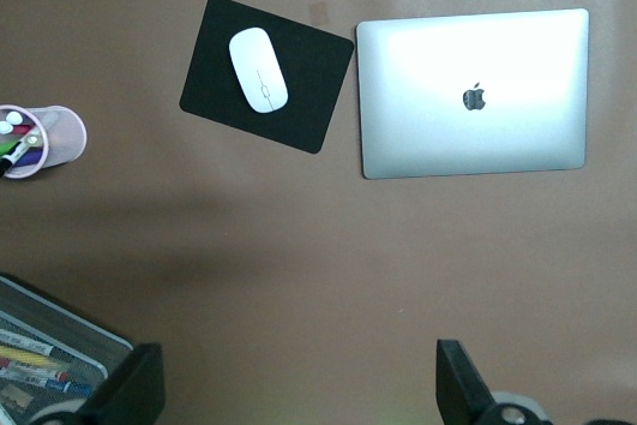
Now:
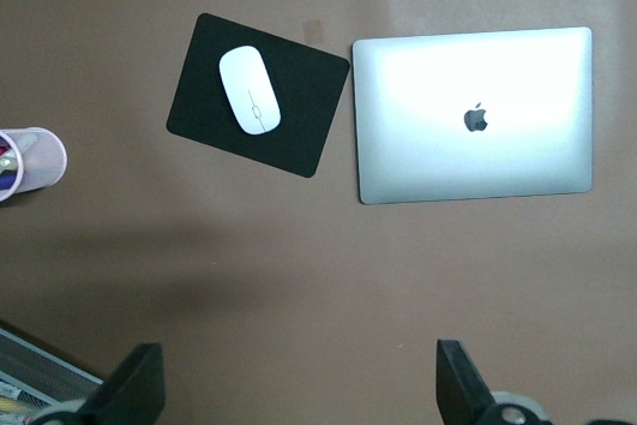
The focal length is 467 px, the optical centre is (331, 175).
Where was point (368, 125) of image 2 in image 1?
[371, 104]
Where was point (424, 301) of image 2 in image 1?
[422, 270]
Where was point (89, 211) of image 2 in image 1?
[108, 185]
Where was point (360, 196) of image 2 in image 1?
[363, 171]
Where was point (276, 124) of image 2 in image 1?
[284, 103]
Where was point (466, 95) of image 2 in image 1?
[464, 74]
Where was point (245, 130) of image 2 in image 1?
[254, 108]
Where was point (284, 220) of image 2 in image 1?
[292, 193]
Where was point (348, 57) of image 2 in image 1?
[352, 38]
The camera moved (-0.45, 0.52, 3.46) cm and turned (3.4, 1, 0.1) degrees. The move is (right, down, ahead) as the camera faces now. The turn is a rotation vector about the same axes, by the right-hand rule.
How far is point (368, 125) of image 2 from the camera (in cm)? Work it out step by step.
Match in image 1: (371, 104)
Lens distortion: small
Corrected for the turn = (371, 104) rotated by (-3.4, -1, -0.1) degrees = (362, 132)
Parallax in y = 132 - 125 = 7 px, too small to triangulate
Estimated depth ≈ 59.8 cm
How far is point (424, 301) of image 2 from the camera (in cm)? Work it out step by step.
Match in image 1: (422, 270)
Lens distortion: small
Corrected for the turn = (422, 270) rotated by (-3.4, -1, -0.1) degrees = (415, 299)
Parallax in x = 415 - 424 = -9 px, too small to triangulate
Estimated depth ≈ 62.7 cm
